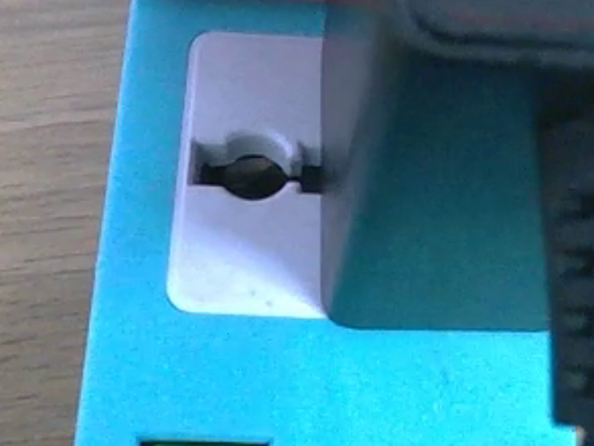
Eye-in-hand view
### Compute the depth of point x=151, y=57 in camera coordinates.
9.5 centimeters.

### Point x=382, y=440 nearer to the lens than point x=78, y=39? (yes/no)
Yes.

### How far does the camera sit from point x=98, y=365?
8.2 centimeters.

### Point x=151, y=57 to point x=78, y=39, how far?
3.8 centimeters.

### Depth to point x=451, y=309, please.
7.7 centimeters.

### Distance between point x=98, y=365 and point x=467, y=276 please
3.9 centimeters.

